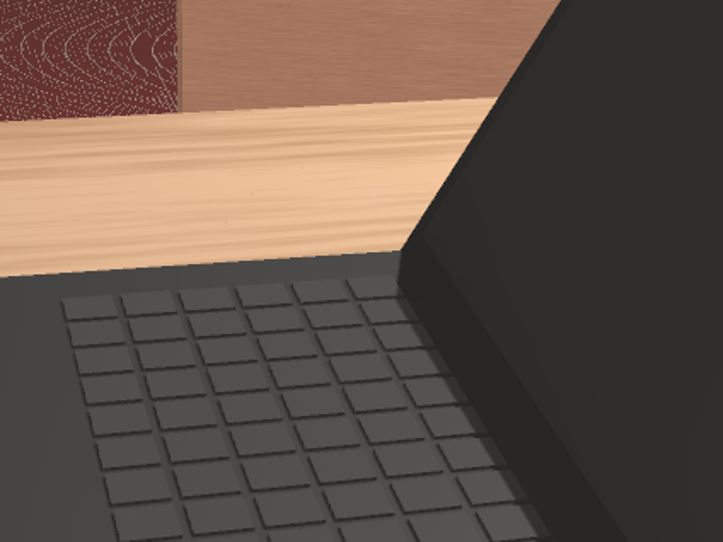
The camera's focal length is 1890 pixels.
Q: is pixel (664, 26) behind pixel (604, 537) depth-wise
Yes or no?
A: Yes.
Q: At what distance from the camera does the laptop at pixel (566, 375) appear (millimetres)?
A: Approximately 543mm.
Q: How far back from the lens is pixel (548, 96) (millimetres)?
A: Approximately 625mm.
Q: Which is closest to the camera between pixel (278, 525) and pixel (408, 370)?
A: Pixel (278, 525).
